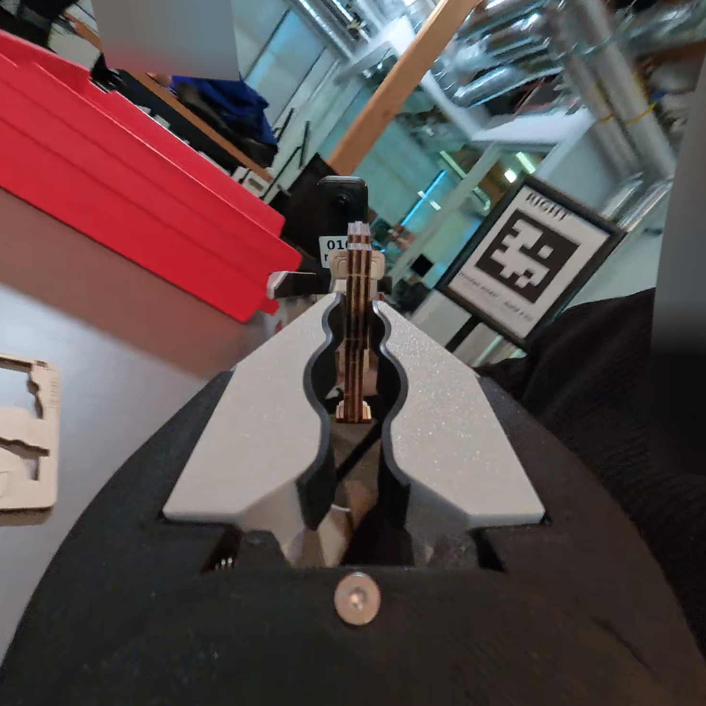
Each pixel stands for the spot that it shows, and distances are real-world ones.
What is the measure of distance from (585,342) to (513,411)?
310 millimetres

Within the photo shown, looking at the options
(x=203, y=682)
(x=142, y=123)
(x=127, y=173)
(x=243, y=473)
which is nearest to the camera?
(x=203, y=682)

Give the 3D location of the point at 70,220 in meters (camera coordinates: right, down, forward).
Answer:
(-0.249, -0.118, 0.345)

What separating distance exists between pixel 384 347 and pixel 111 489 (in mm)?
67

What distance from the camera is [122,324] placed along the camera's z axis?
287 mm

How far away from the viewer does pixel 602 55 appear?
206.4 cm

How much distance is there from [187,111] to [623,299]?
62.15 inches

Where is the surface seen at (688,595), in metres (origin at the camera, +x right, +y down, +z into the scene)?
(0.165, 0.118, 0.188)

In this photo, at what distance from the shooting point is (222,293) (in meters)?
0.406

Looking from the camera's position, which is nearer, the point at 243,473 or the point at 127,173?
the point at 243,473

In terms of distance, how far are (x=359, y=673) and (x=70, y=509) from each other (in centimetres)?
16.9

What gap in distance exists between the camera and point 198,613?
0.051 meters

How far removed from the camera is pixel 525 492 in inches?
2.68

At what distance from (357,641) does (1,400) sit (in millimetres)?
210

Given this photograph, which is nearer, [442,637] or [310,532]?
[442,637]

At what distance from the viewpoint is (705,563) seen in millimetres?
189

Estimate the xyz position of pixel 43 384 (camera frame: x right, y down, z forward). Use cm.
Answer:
(-15.4, 1.6, 19.9)

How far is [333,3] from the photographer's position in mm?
4473

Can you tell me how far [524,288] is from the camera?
803 millimetres

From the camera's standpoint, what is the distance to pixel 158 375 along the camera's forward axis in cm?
26.8

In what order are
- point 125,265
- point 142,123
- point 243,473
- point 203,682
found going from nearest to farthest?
point 203,682 < point 243,473 < point 125,265 < point 142,123

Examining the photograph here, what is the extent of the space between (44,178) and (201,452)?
374 millimetres

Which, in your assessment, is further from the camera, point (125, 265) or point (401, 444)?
point (125, 265)
